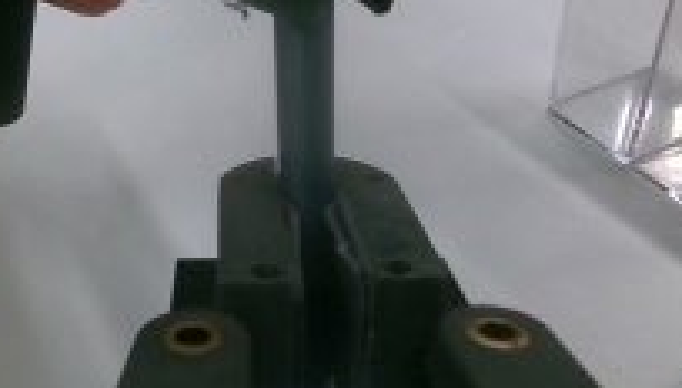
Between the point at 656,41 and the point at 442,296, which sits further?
the point at 656,41

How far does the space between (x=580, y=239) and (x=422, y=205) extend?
4.9cm

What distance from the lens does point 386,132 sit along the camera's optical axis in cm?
28.3

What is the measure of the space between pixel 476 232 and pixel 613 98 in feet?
0.22

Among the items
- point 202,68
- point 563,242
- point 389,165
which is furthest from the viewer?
point 202,68

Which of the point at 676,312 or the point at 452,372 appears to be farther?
the point at 676,312

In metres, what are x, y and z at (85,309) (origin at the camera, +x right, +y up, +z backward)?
(-0.080, -0.036, -0.218)

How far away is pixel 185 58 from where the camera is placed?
332 millimetres

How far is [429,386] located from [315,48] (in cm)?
3.8

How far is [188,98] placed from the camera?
306mm

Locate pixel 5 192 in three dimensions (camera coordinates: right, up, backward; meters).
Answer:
(-0.128, 0.000, -0.262)

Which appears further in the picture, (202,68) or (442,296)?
(202,68)

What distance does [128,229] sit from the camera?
246 mm

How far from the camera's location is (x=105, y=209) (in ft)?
0.83

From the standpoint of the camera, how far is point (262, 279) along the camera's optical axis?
71 mm

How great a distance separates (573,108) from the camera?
276 mm

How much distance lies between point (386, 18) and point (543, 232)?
0.15 meters

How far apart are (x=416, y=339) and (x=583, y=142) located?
0.712 feet

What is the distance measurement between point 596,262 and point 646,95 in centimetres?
5.6

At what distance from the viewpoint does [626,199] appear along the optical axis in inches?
9.84

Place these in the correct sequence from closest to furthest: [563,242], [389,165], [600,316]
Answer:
[600,316] < [563,242] < [389,165]

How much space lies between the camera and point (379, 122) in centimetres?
28.8

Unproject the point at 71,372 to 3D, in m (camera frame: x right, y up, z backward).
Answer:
(-0.077, -0.051, -0.201)
